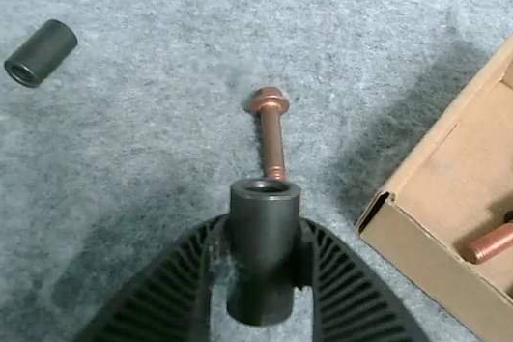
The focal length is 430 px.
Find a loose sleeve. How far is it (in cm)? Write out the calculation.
Location: (40, 53)
Opposite edges: (14, 80), (68, 26)
Size in pixels = sqrt((68 - 14)**2 + (80 - 26)**2) = 76 px
Real size ~ 3.7 cm
Distance from the camera = focal length * real size / size in pixels = 430 * 3.7 / 76 = 20.9 cm
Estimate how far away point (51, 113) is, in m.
0.205
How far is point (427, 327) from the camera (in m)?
0.177
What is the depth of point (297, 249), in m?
0.119
